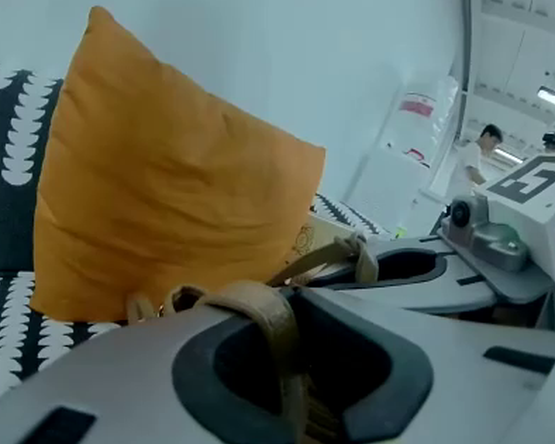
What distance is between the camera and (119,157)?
0.183 metres

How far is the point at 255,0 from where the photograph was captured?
0.339 meters

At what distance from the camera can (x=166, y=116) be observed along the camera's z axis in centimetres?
20.5

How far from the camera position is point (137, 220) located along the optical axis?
223mm

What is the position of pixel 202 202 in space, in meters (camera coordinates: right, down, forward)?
(-0.099, -0.024, 0.273)

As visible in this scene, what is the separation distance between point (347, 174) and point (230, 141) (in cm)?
90.1

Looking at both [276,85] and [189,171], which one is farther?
[276,85]

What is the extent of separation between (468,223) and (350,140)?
91.6 cm

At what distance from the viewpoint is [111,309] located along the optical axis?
254 millimetres

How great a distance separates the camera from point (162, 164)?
0.217 meters

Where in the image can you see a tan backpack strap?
[266, 312]

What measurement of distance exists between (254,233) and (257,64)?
419 mm

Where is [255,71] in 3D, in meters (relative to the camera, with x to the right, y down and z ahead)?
(-0.062, -0.378, 0.457)

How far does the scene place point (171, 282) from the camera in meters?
0.297

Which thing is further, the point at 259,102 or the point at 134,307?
the point at 259,102

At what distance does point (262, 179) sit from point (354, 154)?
2.691ft

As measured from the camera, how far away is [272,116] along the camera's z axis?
571mm

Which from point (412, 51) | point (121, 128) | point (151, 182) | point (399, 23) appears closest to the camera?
point (121, 128)
